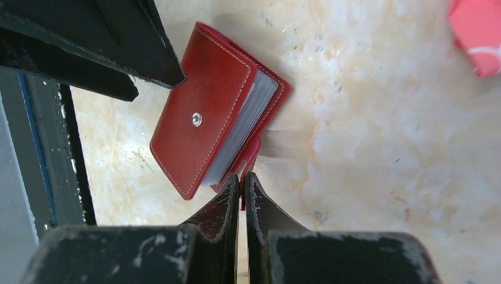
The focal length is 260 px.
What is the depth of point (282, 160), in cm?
18.7
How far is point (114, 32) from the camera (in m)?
0.116
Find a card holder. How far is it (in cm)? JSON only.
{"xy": [202, 109], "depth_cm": 16.3}
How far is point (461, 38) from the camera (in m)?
0.117
